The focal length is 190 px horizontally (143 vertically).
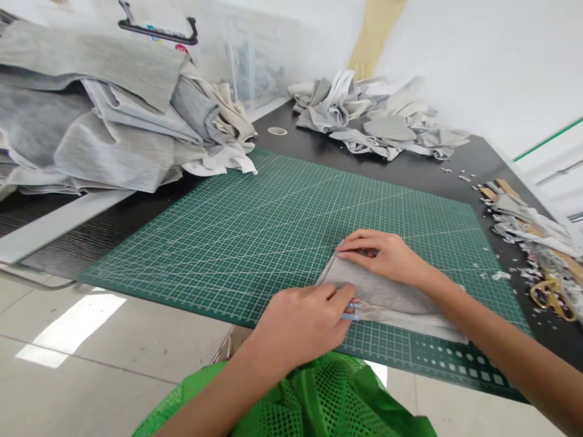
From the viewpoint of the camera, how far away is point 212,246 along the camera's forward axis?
291 mm

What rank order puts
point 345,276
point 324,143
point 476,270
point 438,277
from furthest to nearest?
point 324,143 → point 476,270 → point 345,276 → point 438,277

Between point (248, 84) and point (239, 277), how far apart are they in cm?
71.3

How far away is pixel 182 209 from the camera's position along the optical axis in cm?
33.3

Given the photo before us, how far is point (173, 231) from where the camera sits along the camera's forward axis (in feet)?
0.994

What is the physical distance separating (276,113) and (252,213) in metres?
0.783

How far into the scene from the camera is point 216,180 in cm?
39.2

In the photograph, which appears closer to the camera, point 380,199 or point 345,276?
point 345,276

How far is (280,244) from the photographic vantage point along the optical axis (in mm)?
304

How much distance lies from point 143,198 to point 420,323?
49.5 cm

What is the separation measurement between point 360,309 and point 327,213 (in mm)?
213

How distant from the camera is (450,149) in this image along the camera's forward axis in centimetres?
61.6

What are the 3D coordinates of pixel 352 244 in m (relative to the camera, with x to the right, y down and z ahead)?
(0.091, 0.051, 0.268)

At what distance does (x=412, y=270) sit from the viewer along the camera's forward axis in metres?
0.223

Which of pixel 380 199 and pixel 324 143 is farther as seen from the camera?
pixel 324 143

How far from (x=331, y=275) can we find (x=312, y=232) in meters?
0.099

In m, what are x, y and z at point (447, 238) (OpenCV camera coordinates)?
(0.320, 0.054, 0.355)

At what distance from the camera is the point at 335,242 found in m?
0.317

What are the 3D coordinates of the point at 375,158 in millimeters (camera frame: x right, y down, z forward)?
(272, -259, 577)

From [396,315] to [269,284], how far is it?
0.567ft

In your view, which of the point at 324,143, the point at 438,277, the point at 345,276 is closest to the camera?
the point at 438,277

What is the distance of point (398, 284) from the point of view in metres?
0.265
